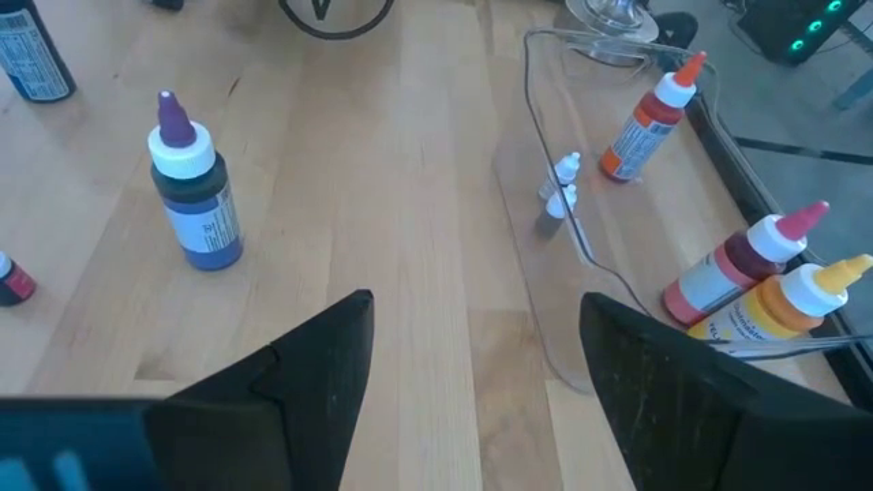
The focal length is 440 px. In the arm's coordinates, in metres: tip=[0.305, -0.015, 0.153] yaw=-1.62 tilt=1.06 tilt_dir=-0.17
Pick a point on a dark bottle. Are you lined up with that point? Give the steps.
Dark bottle: pixel (32, 62)
Spot straight below the gripper: (394, 470)
Offset right in the image ~ -0.265 m
Offset up in the image ~ 0.227 m
Image right, in the arm's axes = (cos(yaw), sin(yaw)) = (cos(-1.62), sin(-1.62)) = (-0.049, -0.999)
Image up, in the arm's axes = (-sin(yaw), cos(yaw)) = (0.999, -0.049)
Move = offset right * image right + offset up * image up = -0.265 * (-0.049, -0.999) + 0.227 * (0.999, -0.049) = (0.240, 0.254) m
Target = tip + move = (0.305, -0.015) + (0.240, 0.254) = (0.545, 0.239) m
Distance to move = sqrt(0.240**2 + 0.254**2) = 0.349 m
Lined up (within 0.02 m)? 0.349 >= 0.02, so no
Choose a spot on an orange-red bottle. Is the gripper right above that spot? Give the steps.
Orange-red bottle: pixel (659, 111)
Spot straight below the gripper: (394, 470)
Offset right in the image ~ 0.175 m
Offset up in the image ~ 0.235 m
Image right, in the arm's axes = (cos(yaw), sin(yaw)) = (cos(-1.62), sin(-1.62)) = (-0.049, -0.999)
Image up, in the arm's axes = (-sin(yaw), cos(yaw)) = (0.999, -0.049)
Move = offset right * image right + offset up * image up = 0.175 * (-0.049, -0.999) + 0.235 * (0.999, -0.049) = (0.226, -0.186) m
Target = tip + move = (0.305, -0.015) + (0.226, -0.186) = (0.531, -0.201) m
Distance to move = sqrt(0.226**2 + (-0.186)**2) = 0.293 m
Lined up (within 0.02 m)? 0.293 >= 0.02, so no
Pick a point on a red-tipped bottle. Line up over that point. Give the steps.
Red-tipped bottle: pixel (756, 251)
Spot straight below the gripper: (394, 470)
Offset right in the image ~ 0.202 m
Offset up in the image ~ 0.110 m
Image right, in the arm's axes = (cos(yaw), sin(yaw)) = (cos(-1.62), sin(-1.62)) = (-0.049, -0.999)
Image up, in the arm's axes = (-sin(yaw), cos(yaw)) = (0.999, -0.049)
Move = offset right * image right + offset up * image up = 0.202 * (-0.049, -0.999) + 0.110 * (0.999, -0.049) = (0.100, -0.207) m
Target = tip + move = (0.305, -0.015) + (0.100, -0.207) = (0.405, -0.222) m
Distance to move = sqrt(0.100**2 + (-0.207)**2) = 0.230 m
Lined up before moving (within 0.02 m)? 0.230 >= 0.02, so no
